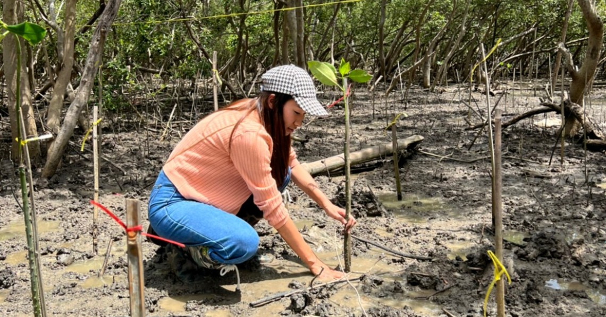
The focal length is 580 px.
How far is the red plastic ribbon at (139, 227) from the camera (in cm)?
148.7
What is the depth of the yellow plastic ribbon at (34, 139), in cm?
166.0
